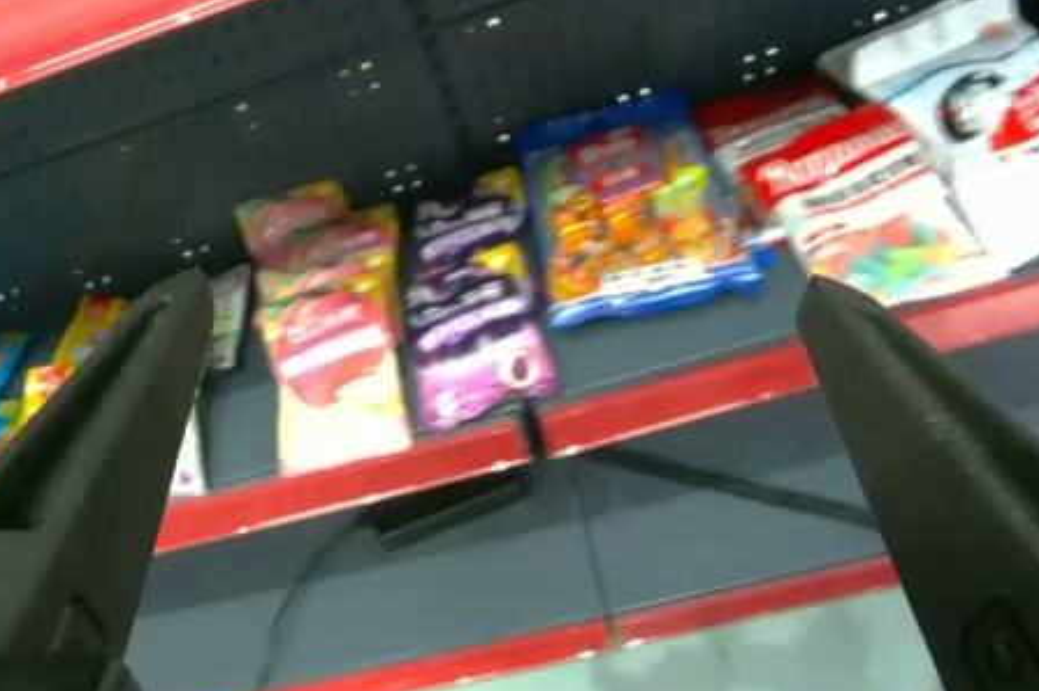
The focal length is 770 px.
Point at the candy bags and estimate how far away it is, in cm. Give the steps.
Location: (478, 316)
Endpoints: (405, 314), (541, 288)
Apparent span = √((541 - 405)² + (314 - 288)²) = 138 px
True span ≈ 11.8 cm
Depth = focal length · true span / apparent span = 770 · 11.8 / 138 = 65.8 cm
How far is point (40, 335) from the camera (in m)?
0.814
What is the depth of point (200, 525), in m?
0.631
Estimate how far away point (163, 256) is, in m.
0.783
